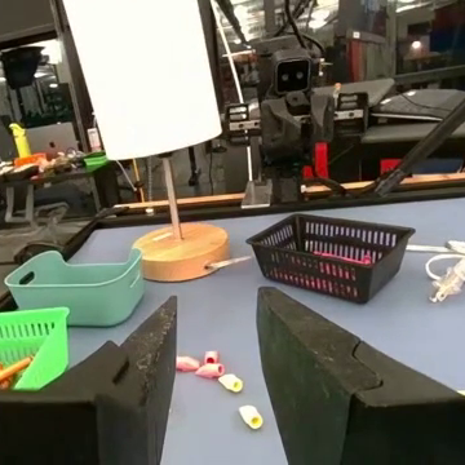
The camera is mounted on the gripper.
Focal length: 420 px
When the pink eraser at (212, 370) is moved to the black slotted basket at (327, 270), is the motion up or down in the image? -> up
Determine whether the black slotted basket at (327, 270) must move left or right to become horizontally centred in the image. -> left
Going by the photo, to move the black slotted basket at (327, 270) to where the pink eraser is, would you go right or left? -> left
